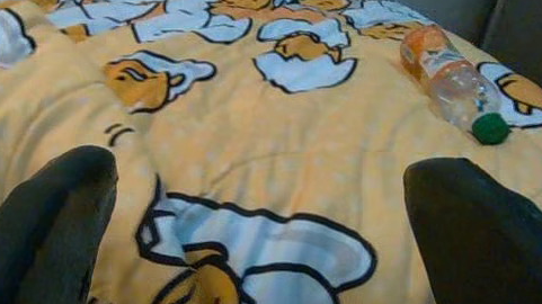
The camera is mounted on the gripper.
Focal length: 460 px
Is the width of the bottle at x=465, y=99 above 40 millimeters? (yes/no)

yes

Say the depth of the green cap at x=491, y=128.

436 millimeters

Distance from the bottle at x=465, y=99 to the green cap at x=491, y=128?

54 millimeters

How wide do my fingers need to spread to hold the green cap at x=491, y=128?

31 millimeters

